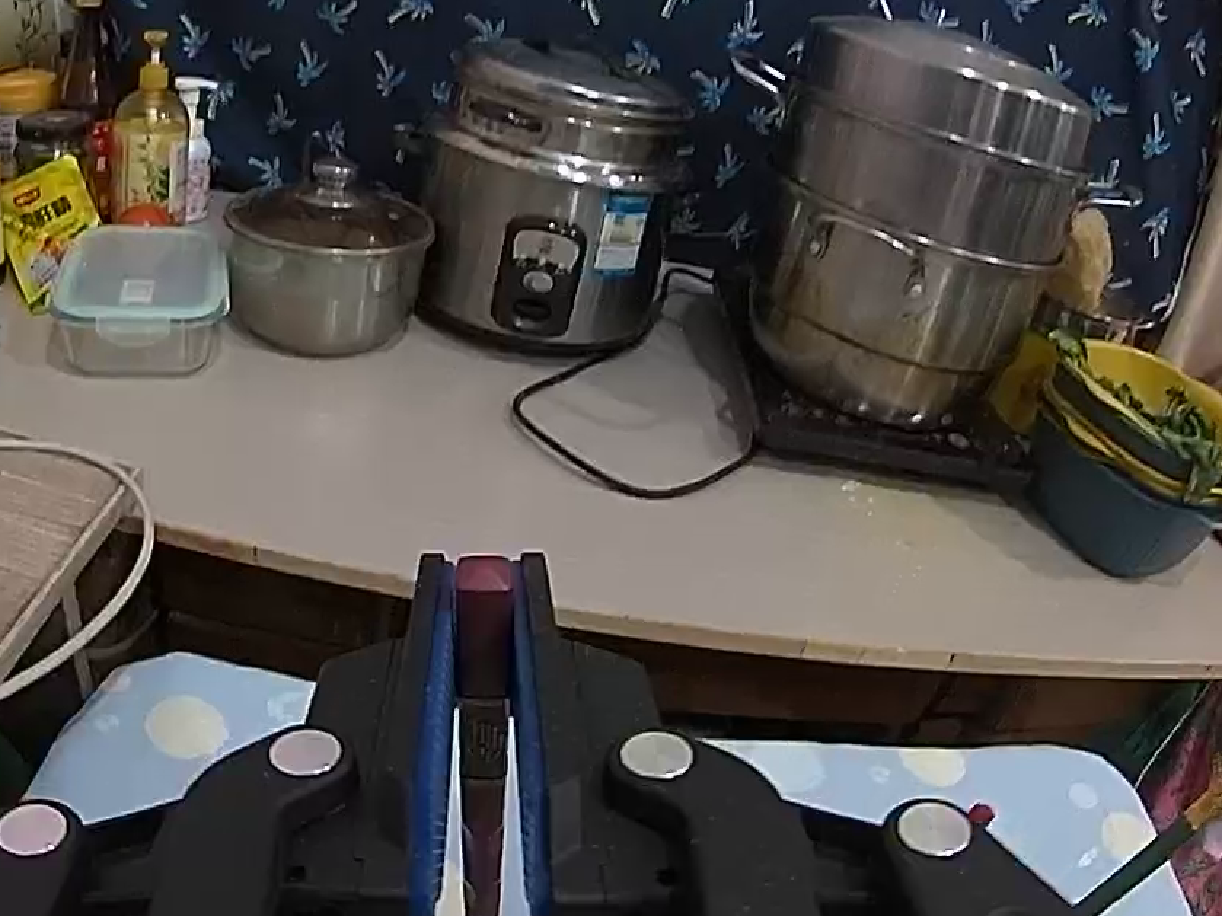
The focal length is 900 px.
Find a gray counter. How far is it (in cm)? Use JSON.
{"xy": [420, 450], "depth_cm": 67.4}
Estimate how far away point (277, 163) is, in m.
1.109
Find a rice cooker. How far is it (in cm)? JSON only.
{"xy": [554, 194], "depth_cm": 75.2}
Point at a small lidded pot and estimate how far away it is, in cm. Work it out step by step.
Position in the image: (321, 265)
Opposite edges: (226, 228), (418, 284)
Size in the image = sqrt((418 - 226)**2 + (284 - 228)**2) = 200 px
True size ~ 17.7 cm
Distance from the camera = focal length * true size / size in the image = 900 * 17.7 / 200 = 79.7 cm
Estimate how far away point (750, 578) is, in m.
0.587
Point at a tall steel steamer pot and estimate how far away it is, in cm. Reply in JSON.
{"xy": [924, 214], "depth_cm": 63.3}
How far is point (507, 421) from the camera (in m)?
0.727
